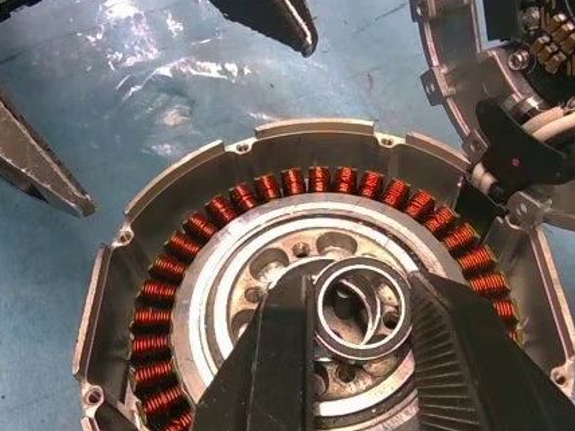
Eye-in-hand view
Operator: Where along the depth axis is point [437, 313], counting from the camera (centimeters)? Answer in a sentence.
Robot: It's 8.2 centimetres away.
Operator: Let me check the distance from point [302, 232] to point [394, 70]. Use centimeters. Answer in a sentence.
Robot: I get 9.3 centimetres.
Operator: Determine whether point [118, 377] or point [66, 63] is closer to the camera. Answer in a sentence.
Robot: Point [118, 377] is in front.
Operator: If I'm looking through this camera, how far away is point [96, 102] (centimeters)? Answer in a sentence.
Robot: The camera is 18.3 centimetres from point [96, 102].
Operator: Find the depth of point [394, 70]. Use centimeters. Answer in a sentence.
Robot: The depth is 18.3 centimetres.
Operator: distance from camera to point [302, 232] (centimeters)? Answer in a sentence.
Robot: I'd say 11.5 centimetres.
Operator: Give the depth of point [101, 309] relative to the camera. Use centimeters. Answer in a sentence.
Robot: It's 10.4 centimetres away.
